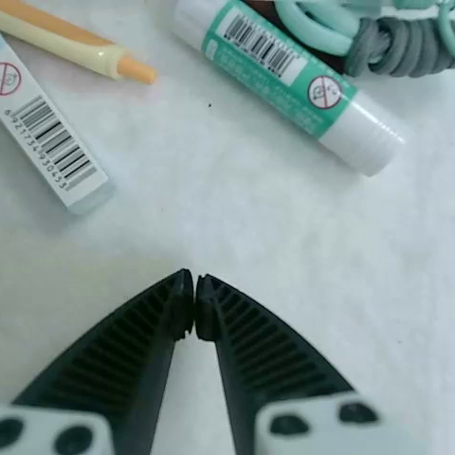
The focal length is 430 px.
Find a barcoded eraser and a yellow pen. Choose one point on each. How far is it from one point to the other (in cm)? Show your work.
Barcoded eraser: pixel (32, 129), depth ≈ 13.3 cm
Yellow pen: pixel (54, 36), depth ≈ 13.8 cm
Difference in the image plane ≈ 3.1 cm
Depth difference = 13.8 - 13.3 = 0.5 cm
Straight-line distance = √(difference in the image plane² + depth difference²) = √(3.1² + 0.5²) = 3.1 cm
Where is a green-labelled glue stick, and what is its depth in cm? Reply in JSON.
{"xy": [290, 80], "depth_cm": 13.1}
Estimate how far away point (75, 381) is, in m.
0.087
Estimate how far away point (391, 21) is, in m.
0.126
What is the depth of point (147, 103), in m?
0.146
